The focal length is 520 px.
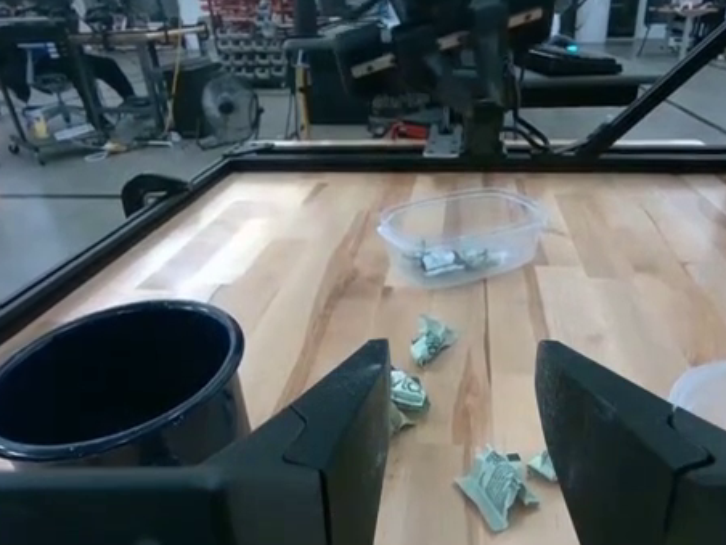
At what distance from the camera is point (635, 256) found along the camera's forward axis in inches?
19.35

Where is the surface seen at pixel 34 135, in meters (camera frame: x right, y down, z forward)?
(-2.229, -0.934, 3.779)

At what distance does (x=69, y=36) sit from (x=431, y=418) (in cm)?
427.0

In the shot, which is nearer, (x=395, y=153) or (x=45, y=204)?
(x=395, y=153)

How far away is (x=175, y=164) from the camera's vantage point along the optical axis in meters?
3.562

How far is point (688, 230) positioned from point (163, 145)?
3.991 meters

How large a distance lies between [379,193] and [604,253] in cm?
30.3

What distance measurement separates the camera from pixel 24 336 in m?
0.453

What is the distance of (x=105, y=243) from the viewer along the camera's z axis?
22.33 inches

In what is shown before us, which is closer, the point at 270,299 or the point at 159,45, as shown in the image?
the point at 270,299

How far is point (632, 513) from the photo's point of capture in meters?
0.065

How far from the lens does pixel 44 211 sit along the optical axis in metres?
2.946

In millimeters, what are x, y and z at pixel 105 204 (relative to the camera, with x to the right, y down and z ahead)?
(-1397, -369, 2991)

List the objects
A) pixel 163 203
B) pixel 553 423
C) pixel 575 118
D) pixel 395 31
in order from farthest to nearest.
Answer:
pixel 575 118, pixel 163 203, pixel 395 31, pixel 553 423

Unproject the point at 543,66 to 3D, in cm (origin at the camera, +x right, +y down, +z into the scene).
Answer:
(38.0, -43.3, 105.7)

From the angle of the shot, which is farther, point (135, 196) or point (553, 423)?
point (135, 196)

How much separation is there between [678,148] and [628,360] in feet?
1.648

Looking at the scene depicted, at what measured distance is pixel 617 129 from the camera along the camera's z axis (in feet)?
2.296

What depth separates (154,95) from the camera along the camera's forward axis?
3806 mm

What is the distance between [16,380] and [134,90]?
14.042 feet

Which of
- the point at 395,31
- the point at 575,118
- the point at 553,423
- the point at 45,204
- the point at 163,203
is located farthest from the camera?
the point at 45,204

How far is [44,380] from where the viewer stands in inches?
10.16

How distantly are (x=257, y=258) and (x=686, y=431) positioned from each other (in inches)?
20.10
